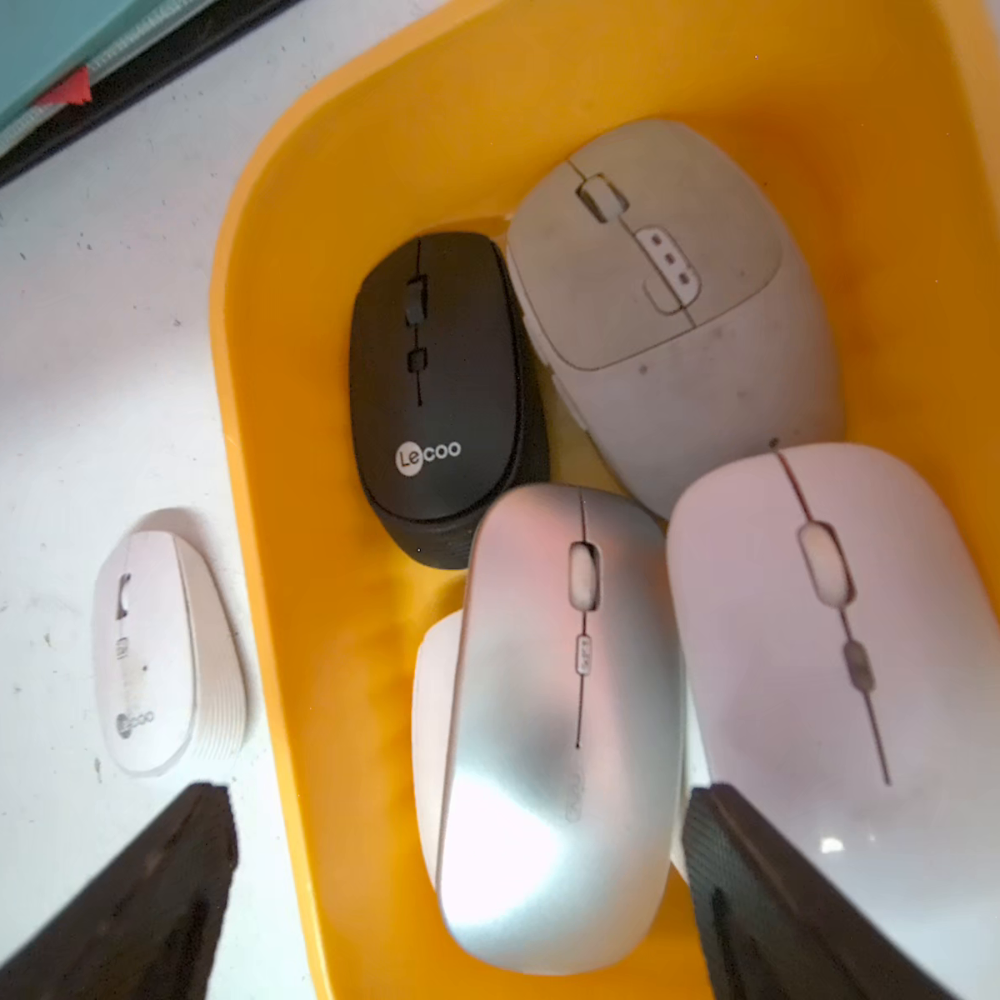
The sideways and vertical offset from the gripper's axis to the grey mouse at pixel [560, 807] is 20 millimetres to the right and 33 millimetres down.
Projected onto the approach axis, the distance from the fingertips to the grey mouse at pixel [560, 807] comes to 26 millimetres.
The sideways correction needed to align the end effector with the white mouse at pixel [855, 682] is 75 millimetres to the right.
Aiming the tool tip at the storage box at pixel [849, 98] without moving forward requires 82 millimetres to the right and 106 millimetres up.
